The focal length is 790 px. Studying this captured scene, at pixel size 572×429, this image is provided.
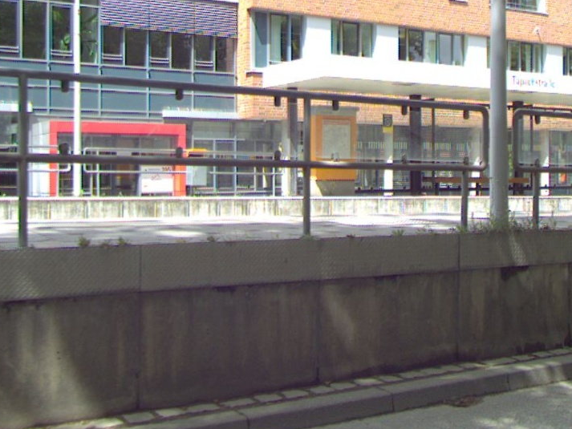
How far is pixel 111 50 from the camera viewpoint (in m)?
21.9

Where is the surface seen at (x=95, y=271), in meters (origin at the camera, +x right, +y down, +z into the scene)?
(-1.02, 0.29, 4.22)

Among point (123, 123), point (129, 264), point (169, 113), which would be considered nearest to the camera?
point (129, 264)

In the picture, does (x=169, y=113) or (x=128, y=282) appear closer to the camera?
(x=128, y=282)

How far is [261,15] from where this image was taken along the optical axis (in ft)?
77.8

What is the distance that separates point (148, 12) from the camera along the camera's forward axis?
2238 centimetres

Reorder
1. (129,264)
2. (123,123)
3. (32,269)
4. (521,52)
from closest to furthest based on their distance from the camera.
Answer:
(32,269)
(129,264)
(123,123)
(521,52)

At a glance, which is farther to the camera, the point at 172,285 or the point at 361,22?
the point at 361,22

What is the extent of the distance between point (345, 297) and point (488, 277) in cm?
131

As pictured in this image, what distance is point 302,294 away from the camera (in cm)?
493

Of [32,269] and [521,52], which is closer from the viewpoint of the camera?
[32,269]

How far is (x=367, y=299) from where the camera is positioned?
5190mm

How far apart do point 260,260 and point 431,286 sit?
1.42m

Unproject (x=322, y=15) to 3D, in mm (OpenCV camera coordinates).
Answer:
(1148, -6030, 24653)

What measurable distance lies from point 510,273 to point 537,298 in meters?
0.37

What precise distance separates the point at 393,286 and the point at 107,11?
18.5 m

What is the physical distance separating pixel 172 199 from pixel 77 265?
30.6ft

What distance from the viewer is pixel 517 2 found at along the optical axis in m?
31.1

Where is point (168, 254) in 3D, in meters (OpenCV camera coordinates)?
(-0.66, 0.21, 4.40)

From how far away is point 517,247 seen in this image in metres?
6.00

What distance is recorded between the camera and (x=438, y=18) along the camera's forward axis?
1071 inches

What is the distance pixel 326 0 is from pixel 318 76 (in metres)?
9.41

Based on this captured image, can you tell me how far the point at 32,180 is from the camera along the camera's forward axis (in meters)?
20.7
